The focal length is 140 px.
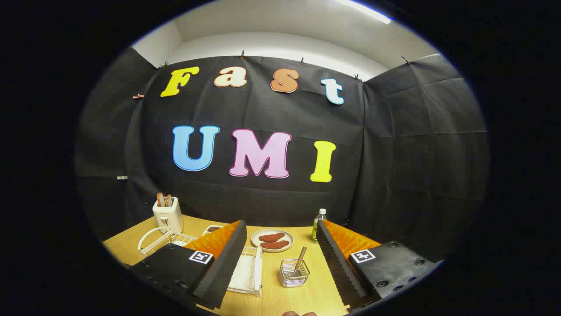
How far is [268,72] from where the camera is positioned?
0.79m

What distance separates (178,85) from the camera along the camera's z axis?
66.5 cm

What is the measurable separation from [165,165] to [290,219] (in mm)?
900

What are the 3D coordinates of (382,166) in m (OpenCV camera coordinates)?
(0.652, 0.025, 0.792)

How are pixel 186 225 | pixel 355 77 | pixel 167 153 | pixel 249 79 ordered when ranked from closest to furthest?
pixel 186 225
pixel 167 153
pixel 249 79
pixel 355 77

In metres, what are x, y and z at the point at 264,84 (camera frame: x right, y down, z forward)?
(-0.129, -0.586, 0.789)

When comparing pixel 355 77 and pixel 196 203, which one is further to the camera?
pixel 355 77

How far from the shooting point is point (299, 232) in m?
0.66

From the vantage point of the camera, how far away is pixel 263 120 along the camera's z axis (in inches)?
31.45

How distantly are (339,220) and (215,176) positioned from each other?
0.91 meters

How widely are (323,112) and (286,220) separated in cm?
83.5

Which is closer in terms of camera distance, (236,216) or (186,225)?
(186,225)

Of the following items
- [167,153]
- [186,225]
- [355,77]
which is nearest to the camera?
[186,225]

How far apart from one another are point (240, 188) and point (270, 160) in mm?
256

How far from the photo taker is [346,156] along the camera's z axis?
91.3 centimetres

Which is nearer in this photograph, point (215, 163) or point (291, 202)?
point (215, 163)

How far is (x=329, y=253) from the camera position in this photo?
88mm

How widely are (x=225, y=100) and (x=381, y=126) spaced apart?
1.06 meters

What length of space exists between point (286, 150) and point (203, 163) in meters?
0.49

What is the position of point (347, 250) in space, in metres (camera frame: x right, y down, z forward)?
(0.045, 0.071, 0.077)

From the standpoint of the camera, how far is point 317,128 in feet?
2.84

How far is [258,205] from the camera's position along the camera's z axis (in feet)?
2.63

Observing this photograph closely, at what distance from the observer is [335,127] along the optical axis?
89.1 cm
